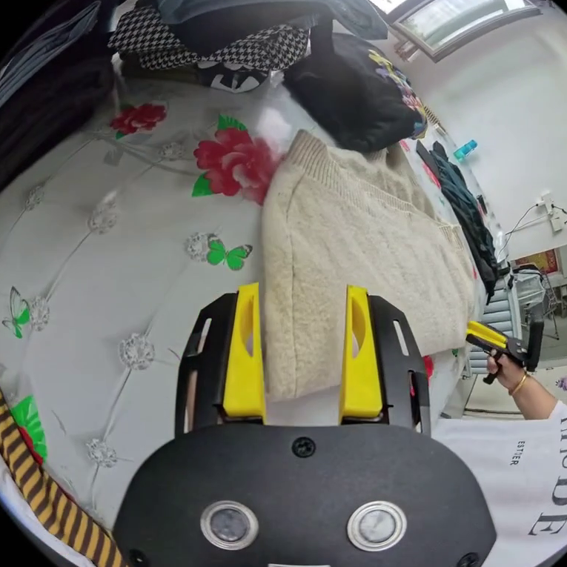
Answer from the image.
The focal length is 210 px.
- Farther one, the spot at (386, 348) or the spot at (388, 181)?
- the spot at (388, 181)
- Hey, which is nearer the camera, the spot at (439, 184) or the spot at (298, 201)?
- the spot at (298, 201)
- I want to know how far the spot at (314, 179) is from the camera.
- 10.4 inches
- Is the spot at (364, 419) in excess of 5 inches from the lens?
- no
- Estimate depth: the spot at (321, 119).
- 14.2 inches
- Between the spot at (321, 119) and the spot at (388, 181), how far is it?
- 7.7 inches
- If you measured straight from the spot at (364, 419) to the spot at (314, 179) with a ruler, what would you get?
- 11.0 inches
